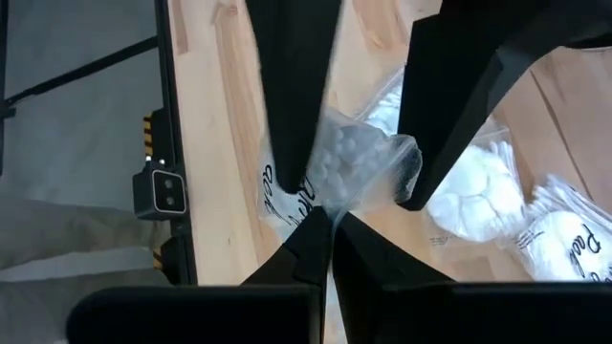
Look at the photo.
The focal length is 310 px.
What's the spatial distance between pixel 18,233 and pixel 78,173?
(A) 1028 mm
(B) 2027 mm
A
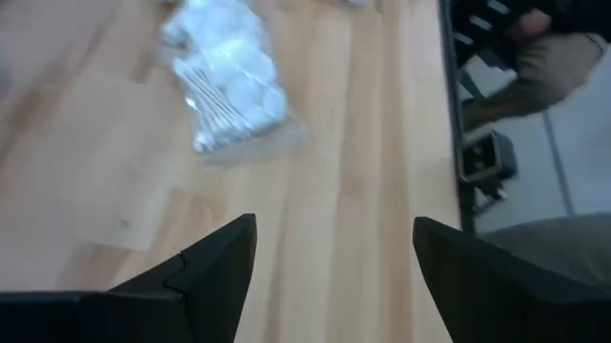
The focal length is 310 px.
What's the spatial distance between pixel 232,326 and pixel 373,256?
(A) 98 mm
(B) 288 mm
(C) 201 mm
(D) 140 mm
C
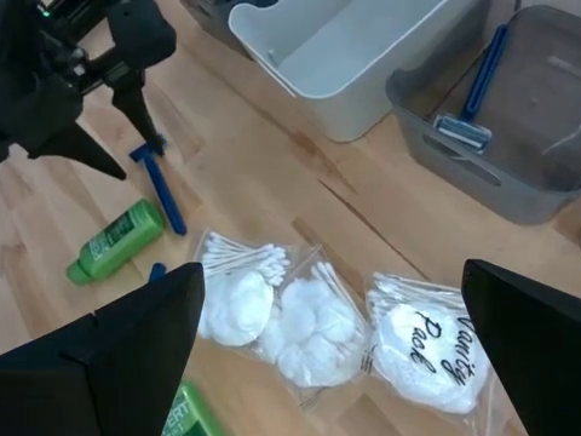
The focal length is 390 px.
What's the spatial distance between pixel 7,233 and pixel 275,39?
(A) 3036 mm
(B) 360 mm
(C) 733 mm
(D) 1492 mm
B
